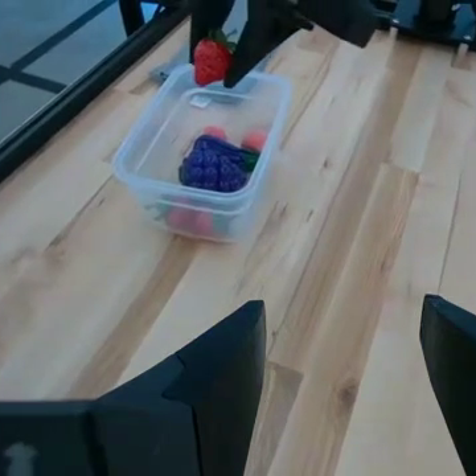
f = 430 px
**Question:** Tell me if the red toy strawberry near (213, 50) would slide into a 0.61 inches opening without touching the sides.
**Answer:** no

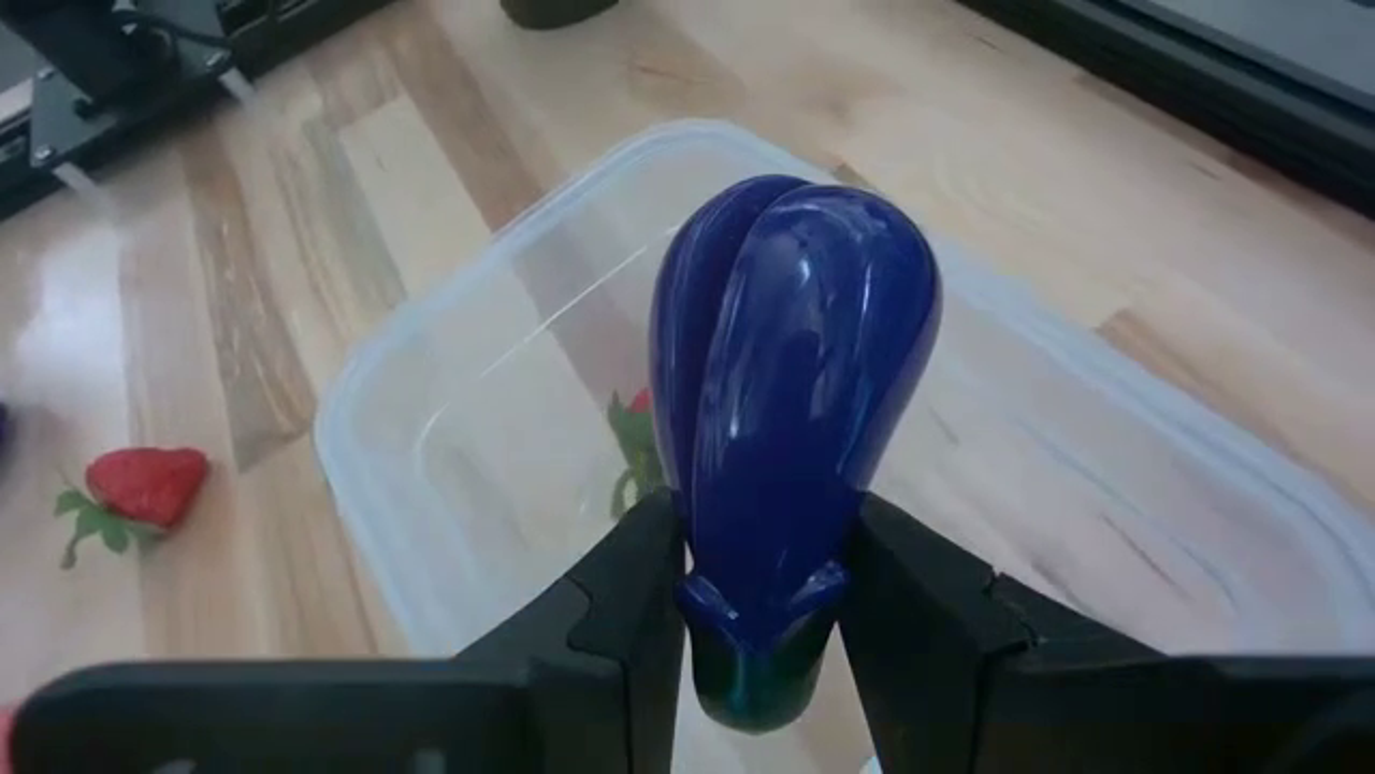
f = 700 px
**Question:** Tell me if the dark blue eggplant near (800, 280) would slide into a 3 inches opening without touching the sides.
**Answer:** yes

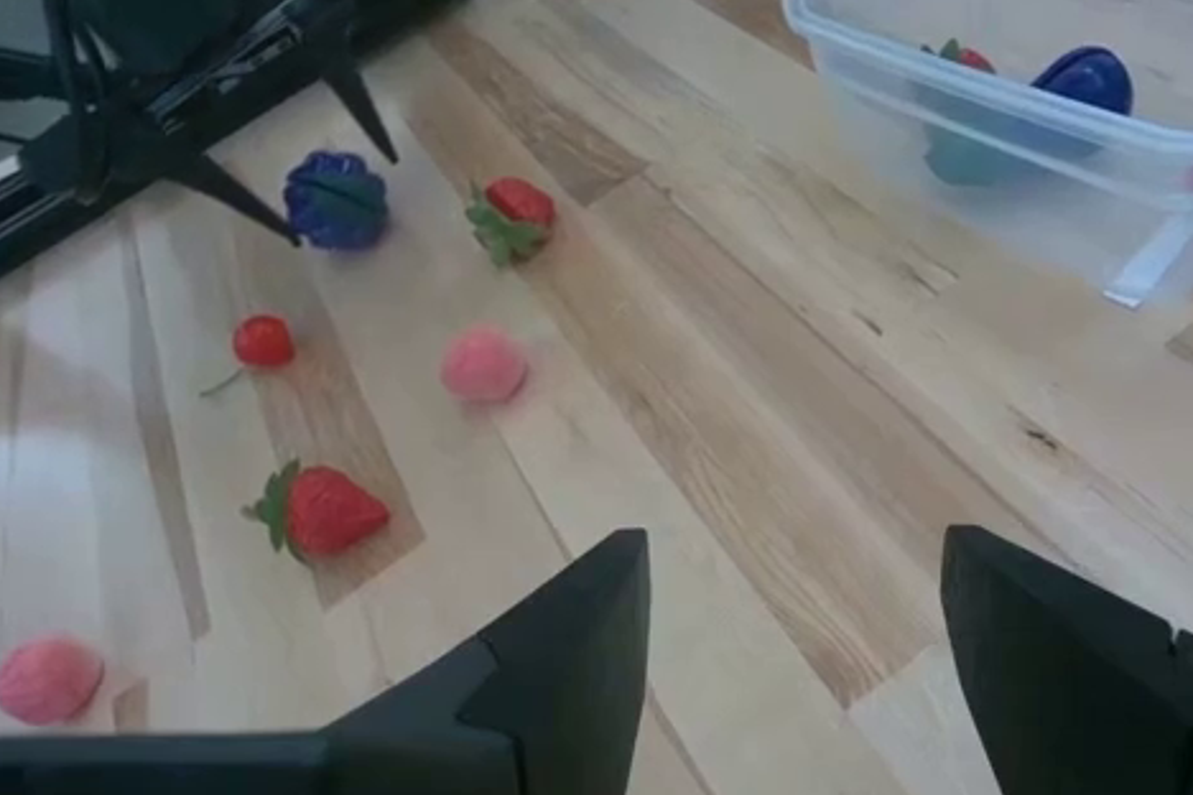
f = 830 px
**Question:** Tell me if the strawberry near (317, 510) would slide into a 0.7 inches opening without touching the sides.
**Answer:** no

